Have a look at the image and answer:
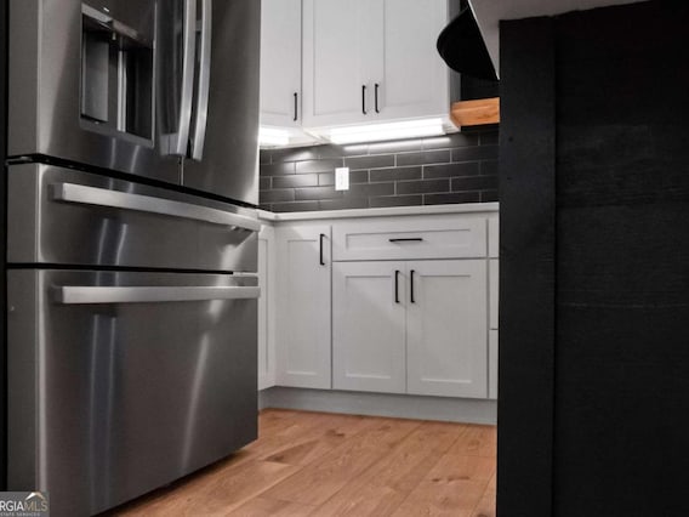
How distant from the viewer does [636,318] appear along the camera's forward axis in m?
0.73

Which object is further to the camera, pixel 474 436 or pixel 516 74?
pixel 474 436

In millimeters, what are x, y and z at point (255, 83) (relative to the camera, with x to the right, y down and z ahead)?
(-303, -597, 2084)

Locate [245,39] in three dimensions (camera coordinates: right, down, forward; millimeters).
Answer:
(-327, -725, 2026)

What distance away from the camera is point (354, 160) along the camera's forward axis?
10.8 feet

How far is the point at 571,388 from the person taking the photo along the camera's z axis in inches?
29.9

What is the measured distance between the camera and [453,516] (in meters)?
1.51

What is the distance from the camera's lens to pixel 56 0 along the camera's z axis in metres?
1.37

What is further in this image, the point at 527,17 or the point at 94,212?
the point at 94,212

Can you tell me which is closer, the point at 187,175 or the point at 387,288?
the point at 187,175

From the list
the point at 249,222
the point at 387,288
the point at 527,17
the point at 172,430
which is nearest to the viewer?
the point at 527,17

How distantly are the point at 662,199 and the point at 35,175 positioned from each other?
1.22 m

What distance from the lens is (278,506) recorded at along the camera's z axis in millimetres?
1588

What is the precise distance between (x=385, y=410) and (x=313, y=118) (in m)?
1.46

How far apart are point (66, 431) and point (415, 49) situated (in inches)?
89.1

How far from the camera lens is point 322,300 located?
279 centimetres

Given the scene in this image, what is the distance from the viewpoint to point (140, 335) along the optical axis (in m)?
1.59

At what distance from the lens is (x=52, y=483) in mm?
1350

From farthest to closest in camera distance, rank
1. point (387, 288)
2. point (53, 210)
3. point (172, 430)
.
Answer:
1. point (387, 288)
2. point (172, 430)
3. point (53, 210)

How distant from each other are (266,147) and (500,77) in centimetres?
274

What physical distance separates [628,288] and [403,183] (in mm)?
2490

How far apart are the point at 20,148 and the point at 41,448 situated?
2.13ft

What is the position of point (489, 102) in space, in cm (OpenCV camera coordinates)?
(67, -72, 279)
